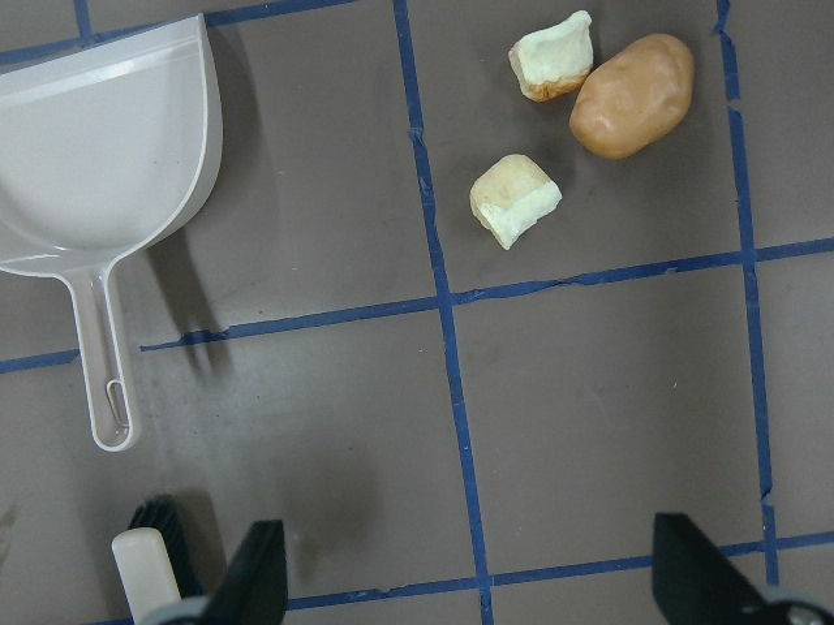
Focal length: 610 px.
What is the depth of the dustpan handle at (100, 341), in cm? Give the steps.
Actual size ~ 12.9 cm
Opposite edges: (86, 268), (121, 449)
Size in pixels = sqrt((121 - 86)**2 + (449 - 268)**2) = 184 px
Depth = focal length * actual size / size in pixels = 610 * 12.9 / 184 = 42.8 cm
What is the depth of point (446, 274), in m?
0.478
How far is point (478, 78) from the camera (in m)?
0.459
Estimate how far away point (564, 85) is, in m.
0.437
